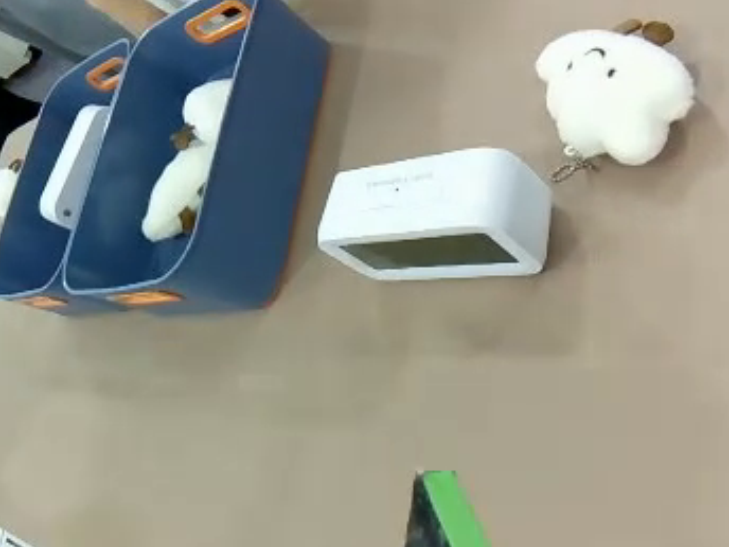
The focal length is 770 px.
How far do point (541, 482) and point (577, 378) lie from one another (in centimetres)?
5.9

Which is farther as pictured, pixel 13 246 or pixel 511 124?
pixel 13 246

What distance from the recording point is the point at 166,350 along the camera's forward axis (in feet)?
2.199

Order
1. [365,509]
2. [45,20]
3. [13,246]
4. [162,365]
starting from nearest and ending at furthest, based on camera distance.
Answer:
[365,509], [162,365], [13,246], [45,20]

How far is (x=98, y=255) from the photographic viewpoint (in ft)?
2.205

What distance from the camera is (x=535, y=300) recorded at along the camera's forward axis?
1.451 feet

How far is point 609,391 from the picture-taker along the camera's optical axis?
0.391 m

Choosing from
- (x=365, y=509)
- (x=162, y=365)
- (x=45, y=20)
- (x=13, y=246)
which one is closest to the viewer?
(x=365, y=509)

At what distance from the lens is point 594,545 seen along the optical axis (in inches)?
14.38

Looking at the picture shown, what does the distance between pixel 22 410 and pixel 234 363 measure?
1.280 ft

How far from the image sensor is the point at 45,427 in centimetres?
77.7

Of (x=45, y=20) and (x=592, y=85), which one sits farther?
(x=45, y=20)

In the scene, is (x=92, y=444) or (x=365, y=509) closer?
(x=365, y=509)

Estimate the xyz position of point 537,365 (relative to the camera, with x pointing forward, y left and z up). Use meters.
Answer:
(0.427, -0.098, -0.051)

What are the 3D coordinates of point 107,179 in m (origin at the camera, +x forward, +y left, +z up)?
(0.684, 0.238, 0.089)

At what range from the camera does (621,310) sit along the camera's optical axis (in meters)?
0.403

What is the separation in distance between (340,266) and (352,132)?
113mm

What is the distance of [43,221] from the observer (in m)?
0.823

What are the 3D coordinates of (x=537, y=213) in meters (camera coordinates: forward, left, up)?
(0.426, -0.098, 0.034)

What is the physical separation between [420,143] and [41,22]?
2.180 meters

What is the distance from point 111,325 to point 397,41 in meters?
0.403

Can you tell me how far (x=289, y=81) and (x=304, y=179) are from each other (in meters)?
0.080

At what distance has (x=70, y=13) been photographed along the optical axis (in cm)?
227.4
